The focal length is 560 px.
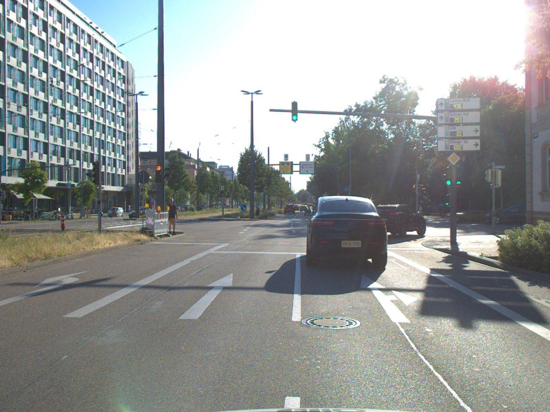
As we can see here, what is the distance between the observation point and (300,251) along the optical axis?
18145 millimetres

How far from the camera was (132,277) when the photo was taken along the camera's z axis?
1161cm

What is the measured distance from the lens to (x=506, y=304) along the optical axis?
8.73 metres

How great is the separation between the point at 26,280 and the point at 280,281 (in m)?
4.99

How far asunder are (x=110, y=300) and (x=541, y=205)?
69.6 ft

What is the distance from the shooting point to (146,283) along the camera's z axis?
10.8 metres

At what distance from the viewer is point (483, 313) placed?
7.92 meters

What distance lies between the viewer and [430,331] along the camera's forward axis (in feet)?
22.6

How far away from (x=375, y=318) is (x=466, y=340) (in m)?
1.42

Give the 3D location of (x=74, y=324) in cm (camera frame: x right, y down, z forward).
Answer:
(-252, 142, 707)

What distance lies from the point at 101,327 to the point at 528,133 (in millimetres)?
23622

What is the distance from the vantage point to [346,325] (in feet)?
23.4

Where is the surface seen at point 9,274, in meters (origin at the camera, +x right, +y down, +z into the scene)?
(-5.46, 1.34, 11.63)

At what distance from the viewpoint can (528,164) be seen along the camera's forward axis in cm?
2555

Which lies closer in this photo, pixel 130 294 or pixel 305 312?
pixel 305 312

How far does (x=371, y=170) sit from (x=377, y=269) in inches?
2143

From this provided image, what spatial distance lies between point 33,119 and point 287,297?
78.2 metres

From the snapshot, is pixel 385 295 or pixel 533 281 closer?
pixel 385 295

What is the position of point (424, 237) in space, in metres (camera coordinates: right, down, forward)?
(7.22, 1.44, 26.62)

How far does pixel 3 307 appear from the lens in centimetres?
835

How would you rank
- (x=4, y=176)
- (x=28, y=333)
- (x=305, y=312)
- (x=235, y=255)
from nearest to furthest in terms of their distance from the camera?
(x=28, y=333)
(x=305, y=312)
(x=235, y=255)
(x=4, y=176)

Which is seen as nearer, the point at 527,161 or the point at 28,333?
the point at 28,333

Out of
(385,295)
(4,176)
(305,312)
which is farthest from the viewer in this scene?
(4,176)
